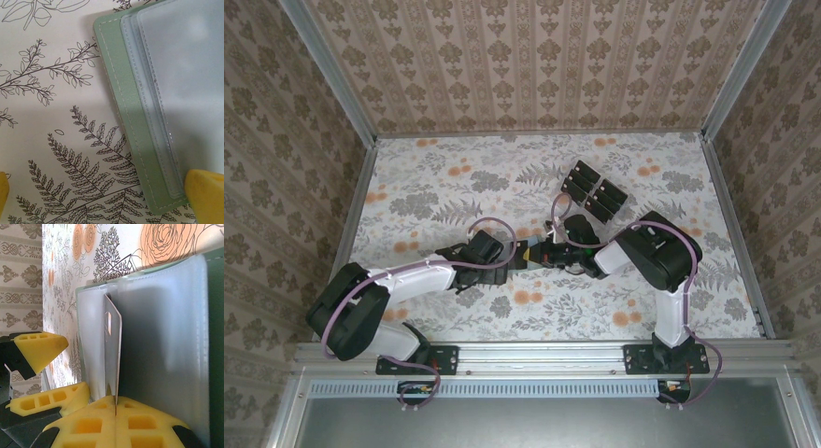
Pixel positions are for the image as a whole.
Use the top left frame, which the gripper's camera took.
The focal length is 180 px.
The axial distance from the jaws to the card holder seen at (x=127, y=117) is 1.0 cm.
In the wrist camera view, aligning the jaws with the card holder seen at (x=127, y=117) takes a move of 1.4 cm to the right and 3.1 cm up.
